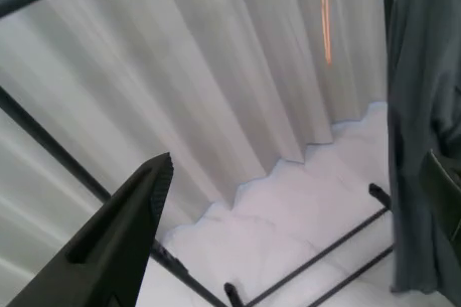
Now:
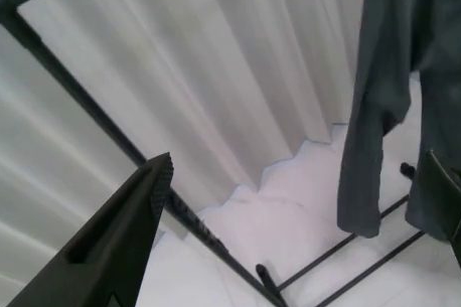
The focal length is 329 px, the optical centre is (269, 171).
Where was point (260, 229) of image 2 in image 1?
[231, 248]
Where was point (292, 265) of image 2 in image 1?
[261, 283]
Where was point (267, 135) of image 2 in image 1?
[240, 154]
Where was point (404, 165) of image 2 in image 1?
[372, 186]
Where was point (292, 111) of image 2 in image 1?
[265, 130]
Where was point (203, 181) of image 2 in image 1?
[176, 199]
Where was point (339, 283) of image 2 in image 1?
[305, 302]
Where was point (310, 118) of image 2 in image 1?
[283, 138]
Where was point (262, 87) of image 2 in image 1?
[234, 107]
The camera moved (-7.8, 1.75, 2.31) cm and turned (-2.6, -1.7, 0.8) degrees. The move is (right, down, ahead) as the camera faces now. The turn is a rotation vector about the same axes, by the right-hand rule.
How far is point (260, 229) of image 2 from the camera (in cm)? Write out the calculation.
Same point in image 1: (231, 248)
Lens distortion: small
Without the rotation = (231, 248) rotated by (2.6, 1.7, -0.8) degrees = (242, 233)
Disparity in x = 242 − 260 = -18 px
Pixels from centre = 242 − 269 = -27 px
Depth = (focal length × move right − pixels from centre × move ahead) / disparity = (329 × (-7.8) − (-27) × 2.31) / (-18) = (-2566.2 − (-62.37)) / (-18) = -2503.83 / (-18) = 139.1 cm
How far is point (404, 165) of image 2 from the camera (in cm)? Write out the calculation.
Same point in image 1: (372, 186)
Lens distortion: small
Without the rotation = (372, 186) rotated by (2.6, 1.7, -0.8) degrees = (383, 170)
Disparity in x = 383 − 404 = -21 px
Pixels from centre = 383 − 269 = 114 px
Depth = (focal length × move right − pixels from centre × move ahead) / disparity = (329 × (-7.8) − 114 × 2.31) / (-21) = (-2566.2 − 263.34) / (-21) = -2829.54 / (-21) = 134.7 cm
